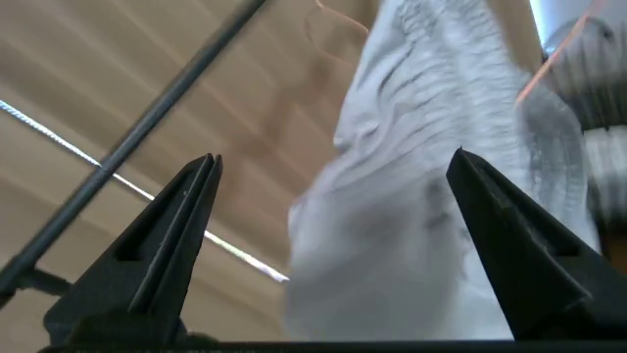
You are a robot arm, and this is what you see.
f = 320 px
Input: What depth would a depth sensor at the camera report for the spot at pixel x=618, y=210 in cm? A rough figure will do. Leave out the unit.
Output: 82
Input: Which is more close to camera, the spot at pixel x=71, y=29 or the spot at pixel x=241, y=185?
Output: spot at pixel x=71, y=29
Input: In this image, is the spot at pixel x=507, y=25 over 200 cm away from the camera? Reply YES or NO.
Output: NO
Input: Now determine: the spot at pixel x=312, y=155 or the spot at pixel x=234, y=93, which is farther from the camera?
Output: spot at pixel x=312, y=155
Input: Need depth of the spot at pixel x=213, y=94 from the camera. Use cm. A rough figure will do. Leave out the unit.
Output: 72
Input: Distance of the spot at pixel x=241, y=185 relative to the spot at pixel x=312, y=155 in cm? A rough figure will do. Leave out the unit.
Output: 21
